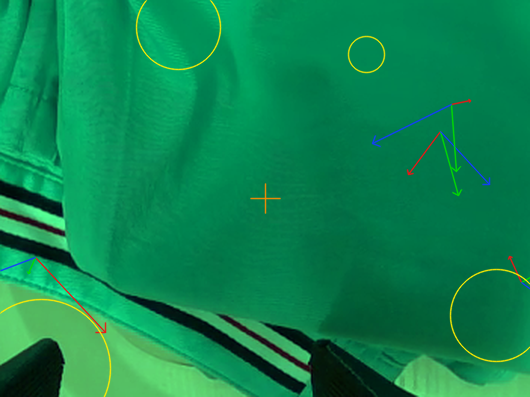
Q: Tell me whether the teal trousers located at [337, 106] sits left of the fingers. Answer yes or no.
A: No
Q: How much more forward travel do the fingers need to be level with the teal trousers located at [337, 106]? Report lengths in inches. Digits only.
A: 1.7
